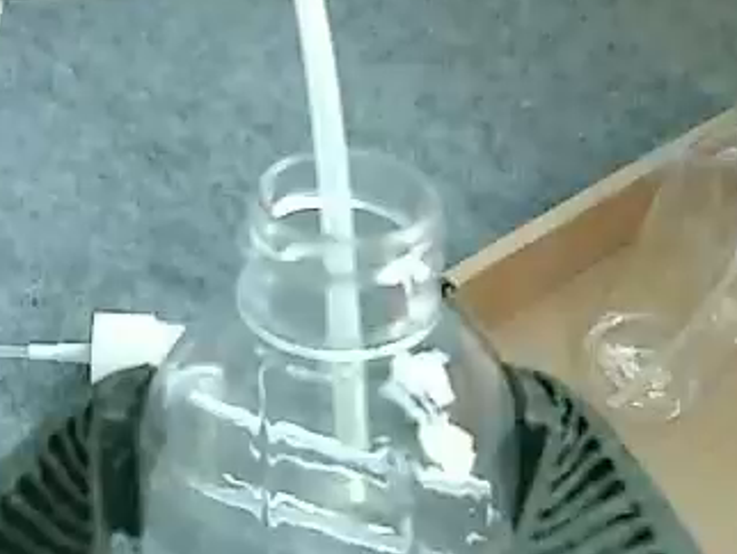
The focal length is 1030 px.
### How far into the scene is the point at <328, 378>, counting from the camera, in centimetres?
It's about 12.1 centimetres away.

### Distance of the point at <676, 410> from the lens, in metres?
The camera is 0.311 metres from the point at <676, 410>.

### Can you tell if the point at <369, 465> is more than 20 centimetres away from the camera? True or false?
False

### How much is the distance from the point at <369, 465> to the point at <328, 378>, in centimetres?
The distance is about 1.2 centimetres.

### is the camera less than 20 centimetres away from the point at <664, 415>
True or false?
False

